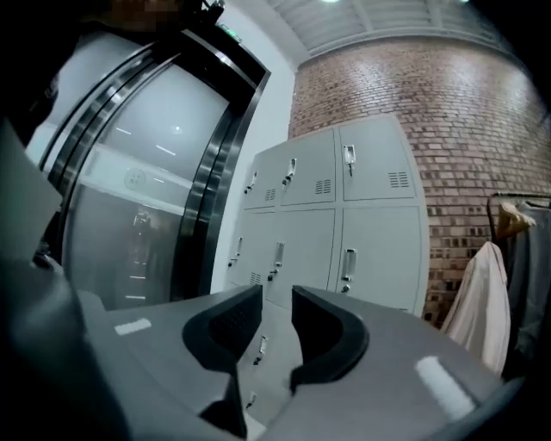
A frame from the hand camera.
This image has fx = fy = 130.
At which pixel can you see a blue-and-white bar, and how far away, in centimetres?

Blue-and-white bar not found

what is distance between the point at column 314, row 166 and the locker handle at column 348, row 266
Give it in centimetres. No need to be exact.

Approximately 45 centimeters

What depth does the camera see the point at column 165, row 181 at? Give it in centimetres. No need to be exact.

Approximately 66 centimeters

